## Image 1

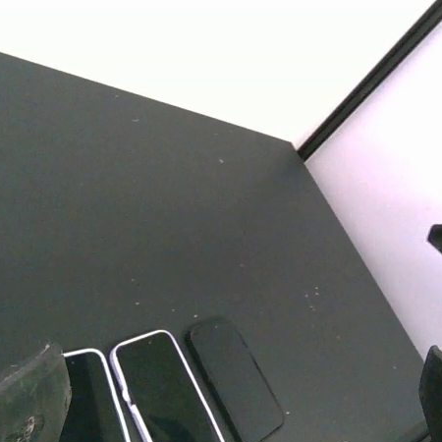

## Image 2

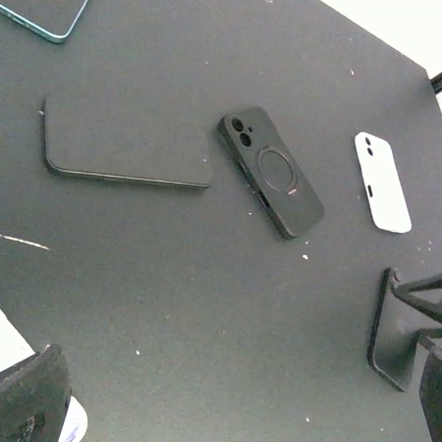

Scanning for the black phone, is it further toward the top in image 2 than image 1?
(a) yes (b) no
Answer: a
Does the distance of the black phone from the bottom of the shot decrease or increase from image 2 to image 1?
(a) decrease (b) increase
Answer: a
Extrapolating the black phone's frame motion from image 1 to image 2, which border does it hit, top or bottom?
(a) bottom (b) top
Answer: b
